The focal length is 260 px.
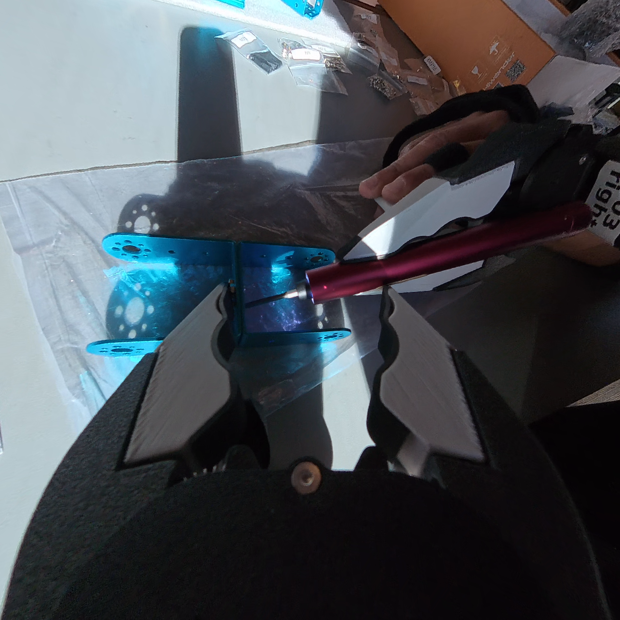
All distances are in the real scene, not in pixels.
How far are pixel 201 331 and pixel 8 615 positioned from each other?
0.069 m

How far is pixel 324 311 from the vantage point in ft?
0.573

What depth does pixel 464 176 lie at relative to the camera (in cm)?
12.9

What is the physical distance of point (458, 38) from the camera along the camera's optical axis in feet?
1.162

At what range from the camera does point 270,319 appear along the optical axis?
0.523 ft

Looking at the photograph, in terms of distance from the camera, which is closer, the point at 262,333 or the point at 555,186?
the point at 262,333

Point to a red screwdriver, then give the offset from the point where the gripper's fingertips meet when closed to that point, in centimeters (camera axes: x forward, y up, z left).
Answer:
(436, 258), offset (-0.7, 1.4, -7.1)

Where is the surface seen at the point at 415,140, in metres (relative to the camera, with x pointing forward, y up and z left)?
(0.172, 0.112, -0.070)

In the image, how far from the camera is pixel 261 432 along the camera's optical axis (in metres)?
0.135

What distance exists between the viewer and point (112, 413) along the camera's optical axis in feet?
0.222

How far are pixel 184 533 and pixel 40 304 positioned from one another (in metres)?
0.142

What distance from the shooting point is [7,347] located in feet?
0.379

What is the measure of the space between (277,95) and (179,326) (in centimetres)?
25.5

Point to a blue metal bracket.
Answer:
(187, 265)

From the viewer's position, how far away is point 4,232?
13.2 cm

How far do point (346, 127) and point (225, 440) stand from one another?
0.975ft

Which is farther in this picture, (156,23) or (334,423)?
(156,23)

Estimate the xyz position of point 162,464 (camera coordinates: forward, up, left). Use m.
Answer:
(0.057, -0.034, 0.033)

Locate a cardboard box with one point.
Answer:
[469, 40]

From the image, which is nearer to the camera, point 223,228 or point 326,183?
point 223,228

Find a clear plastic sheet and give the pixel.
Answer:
(67, 234)
